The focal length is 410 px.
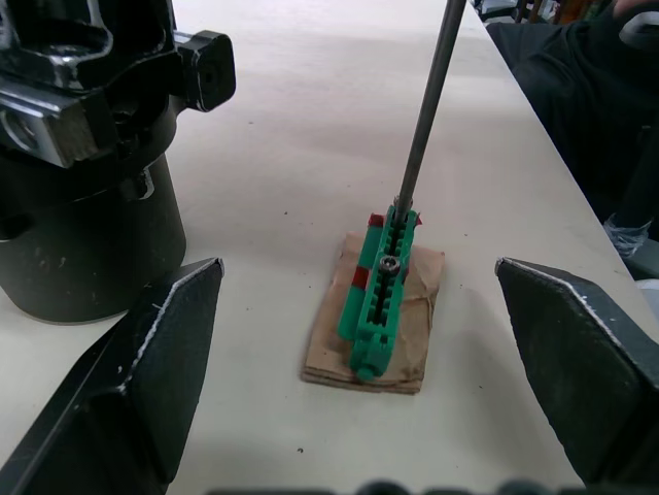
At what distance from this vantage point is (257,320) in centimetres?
10.1

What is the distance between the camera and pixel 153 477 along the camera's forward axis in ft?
0.211

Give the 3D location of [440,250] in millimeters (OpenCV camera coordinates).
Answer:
(35, 1, 124)

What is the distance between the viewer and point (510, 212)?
0.142 m

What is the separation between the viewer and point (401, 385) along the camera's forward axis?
3.64 inches

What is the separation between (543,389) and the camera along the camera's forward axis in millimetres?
79

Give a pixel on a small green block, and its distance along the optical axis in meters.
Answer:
(382, 293), 0.099 meters

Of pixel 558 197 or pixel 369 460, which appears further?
pixel 558 197

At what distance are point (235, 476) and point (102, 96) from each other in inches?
2.77

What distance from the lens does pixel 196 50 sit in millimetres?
70

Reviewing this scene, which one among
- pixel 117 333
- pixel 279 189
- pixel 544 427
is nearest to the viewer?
pixel 117 333

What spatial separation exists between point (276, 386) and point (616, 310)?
6.7 cm

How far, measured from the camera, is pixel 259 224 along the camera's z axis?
0.419ft

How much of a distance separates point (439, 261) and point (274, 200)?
57 millimetres

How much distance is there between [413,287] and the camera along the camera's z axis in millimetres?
110

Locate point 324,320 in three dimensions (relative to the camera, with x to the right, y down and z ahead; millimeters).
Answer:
(-1, 18, 102)

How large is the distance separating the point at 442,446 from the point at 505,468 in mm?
13

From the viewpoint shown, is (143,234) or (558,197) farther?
(558,197)
